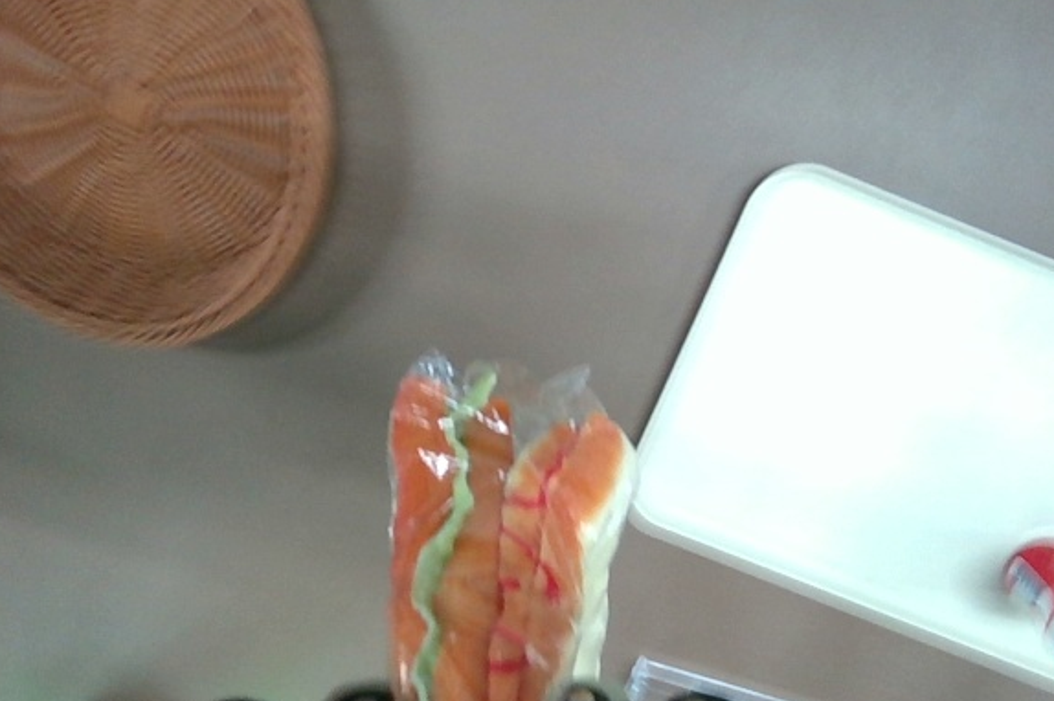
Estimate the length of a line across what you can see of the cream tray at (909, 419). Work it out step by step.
Real size ≈ 27.4 cm
Opposite edges: (873, 619), (1021, 249)
Size in the image = √((1021 − 873)² + (619 − 249)²) = 399 px
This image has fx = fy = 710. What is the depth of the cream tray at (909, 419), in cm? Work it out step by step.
Depth = focal length × real size / size in the image = 710 × 27.4 / 399 = 48.8 cm
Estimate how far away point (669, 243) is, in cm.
45.4
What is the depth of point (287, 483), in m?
0.538
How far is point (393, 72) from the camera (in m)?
0.440
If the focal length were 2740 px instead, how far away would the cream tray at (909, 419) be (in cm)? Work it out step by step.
Depth = focal length × real size / size in the image = 2740 × 27.4 / 399 = 188.2 cm
